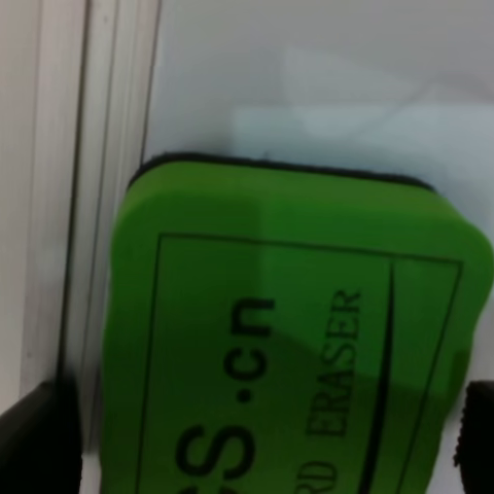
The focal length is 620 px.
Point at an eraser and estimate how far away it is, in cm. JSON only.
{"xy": [291, 339], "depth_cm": 9.1}
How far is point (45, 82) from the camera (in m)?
0.093
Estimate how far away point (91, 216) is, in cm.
10.1
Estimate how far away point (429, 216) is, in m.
0.087
